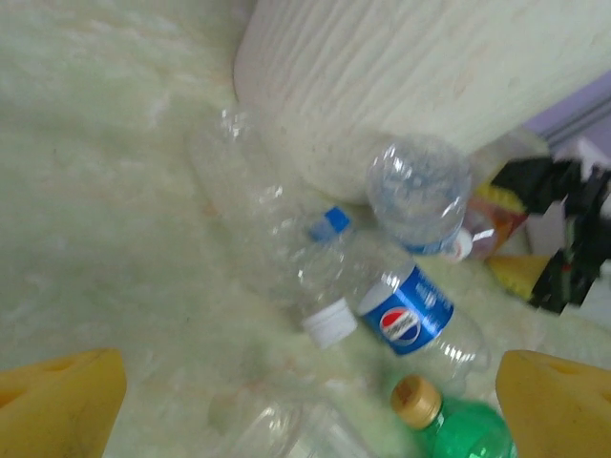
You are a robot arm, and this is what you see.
<question>What's the z-distance of the blue-labelled bottle at pixel (409,318) from the camera, in m? Digits only.</question>
<answer>0.25</answer>
<question>Distance, the spot at pixel (383,409) to the blue-labelled bottle at pixel (409,318), in m? Digits only.</question>
<answer>0.07</answer>
<question>please estimate depth for the spot at pixel (130,43)
Report lengths in m. Digits only.</question>
<answer>0.29</answer>
